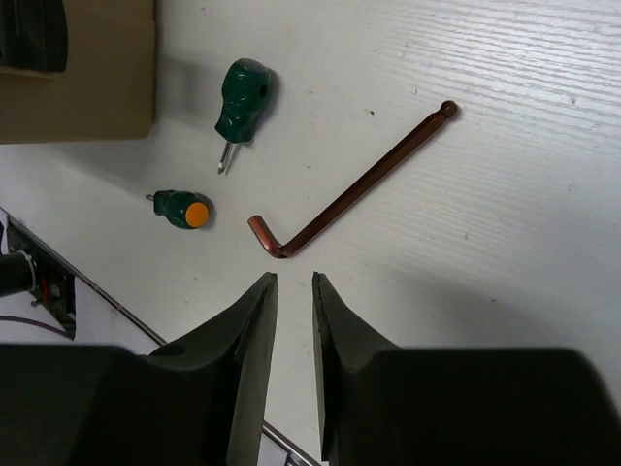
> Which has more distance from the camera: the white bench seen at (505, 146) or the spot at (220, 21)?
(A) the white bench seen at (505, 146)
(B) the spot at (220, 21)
B
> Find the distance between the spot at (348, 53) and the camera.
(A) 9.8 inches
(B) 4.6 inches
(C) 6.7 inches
A
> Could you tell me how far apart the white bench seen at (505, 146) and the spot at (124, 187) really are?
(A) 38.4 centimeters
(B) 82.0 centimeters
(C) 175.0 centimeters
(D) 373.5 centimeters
A
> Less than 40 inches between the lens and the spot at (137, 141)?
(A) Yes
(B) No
A
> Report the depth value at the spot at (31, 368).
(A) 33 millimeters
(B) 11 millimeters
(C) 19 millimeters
A
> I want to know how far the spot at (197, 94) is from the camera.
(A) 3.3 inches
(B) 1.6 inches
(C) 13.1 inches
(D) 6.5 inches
C
